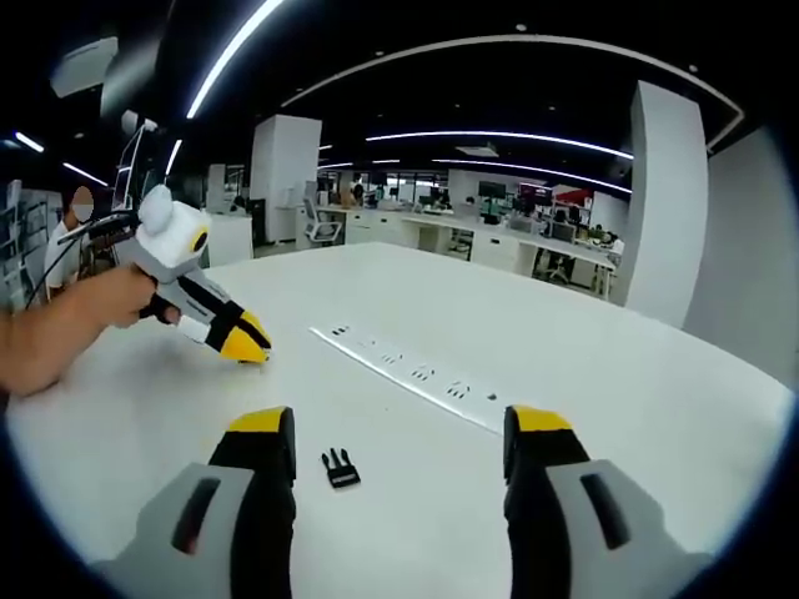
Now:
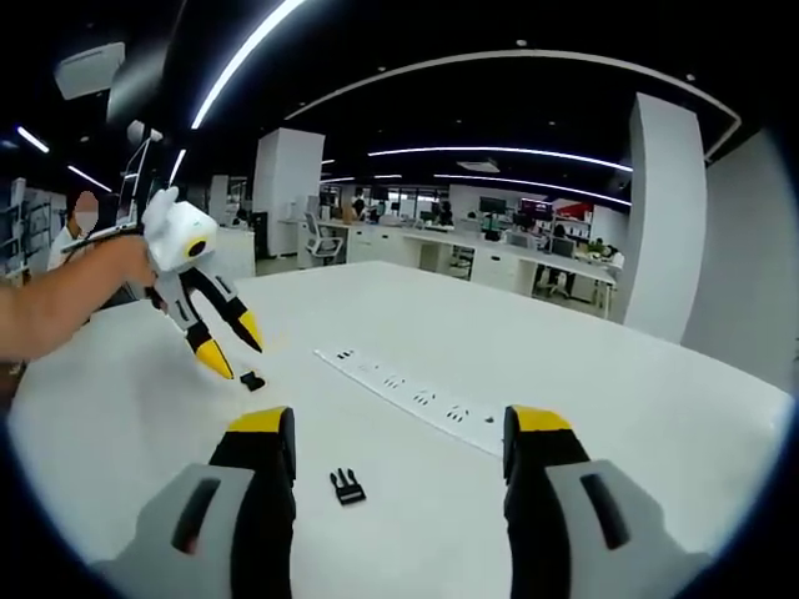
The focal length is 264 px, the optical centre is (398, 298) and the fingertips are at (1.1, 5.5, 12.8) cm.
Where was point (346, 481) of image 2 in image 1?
[339, 462]
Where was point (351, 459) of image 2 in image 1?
[345, 441]
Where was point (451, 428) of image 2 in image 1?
[451, 405]
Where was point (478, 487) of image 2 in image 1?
[479, 467]
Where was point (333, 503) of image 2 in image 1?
[326, 486]
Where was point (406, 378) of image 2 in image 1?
[404, 353]
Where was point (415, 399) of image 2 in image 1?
[413, 375]
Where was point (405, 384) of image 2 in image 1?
[403, 360]
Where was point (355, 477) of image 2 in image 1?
[348, 458]
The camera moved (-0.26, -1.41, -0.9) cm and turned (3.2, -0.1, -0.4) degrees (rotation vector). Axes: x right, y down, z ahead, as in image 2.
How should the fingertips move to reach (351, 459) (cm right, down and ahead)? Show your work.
Same point in image 1: (345, 441)
Lens distortion: too large to triangulate
Depth by eye ≈ 19.2 cm
Right of the camera ≈ -4.0 cm
Down from the camera ≈ 13.7 cm
Offset = (right, down, depth) - fingertips = (-4.0, 13.7, 19.2) - (1.1, 5.5, 12.8) = (-5.1, 8.2, 6.4) cm
Would the fingertips close on that exact spot? no
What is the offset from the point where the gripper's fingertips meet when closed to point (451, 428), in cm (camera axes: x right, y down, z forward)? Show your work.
Same point in image 1: (451, 405)
Lens distortion: small
Corrected for the turn = (451, 405) rotated by (-3.2, 0.1, 0.4) degrees = (452, 423)
Parallax in y = 423 - 428 = -5 px, too small to triangulate
Depth by eye ≈ 23.1 cm
Right of the camera ≈ 5.1 cm
Down from the camera ≈ 12.6 cm
Offset = (right, down, depth) - fingertips = (5.1, 12.6, 23.1) - (1.1, 5.5, 12.8) = (4.0, 7.1, 10.3) cm
Would the fingertips close on that exact spot? no
